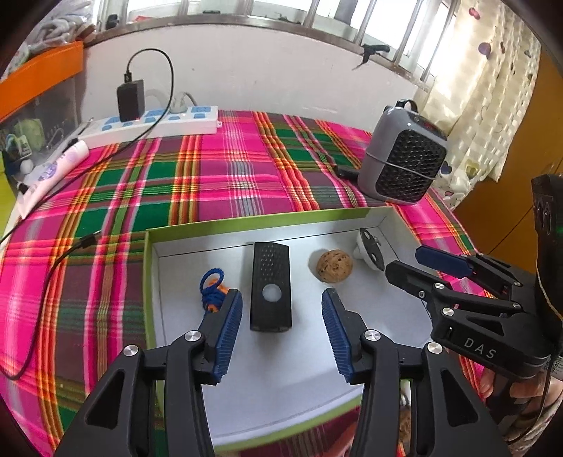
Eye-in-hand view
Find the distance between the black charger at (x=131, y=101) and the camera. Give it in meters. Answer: 0.223 m.
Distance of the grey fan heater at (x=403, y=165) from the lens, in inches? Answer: Roughly 8.9 in from the viewpoint.
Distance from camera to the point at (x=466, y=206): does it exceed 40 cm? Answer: Yes.
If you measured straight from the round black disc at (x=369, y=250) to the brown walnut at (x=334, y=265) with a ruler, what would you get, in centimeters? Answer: About 4.5 cm.
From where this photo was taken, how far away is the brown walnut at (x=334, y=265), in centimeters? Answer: Estimated at 16.6 cm.
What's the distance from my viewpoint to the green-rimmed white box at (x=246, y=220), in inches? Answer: The depth is 6.4 in.
